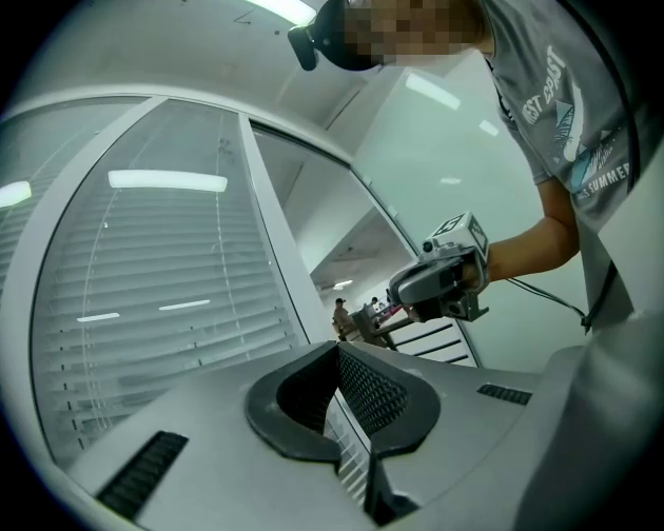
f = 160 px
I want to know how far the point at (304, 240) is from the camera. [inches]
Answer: 97
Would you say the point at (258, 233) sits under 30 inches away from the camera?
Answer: Yes
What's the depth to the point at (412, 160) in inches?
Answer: 33
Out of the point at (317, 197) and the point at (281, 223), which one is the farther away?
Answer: point at (317, 197)
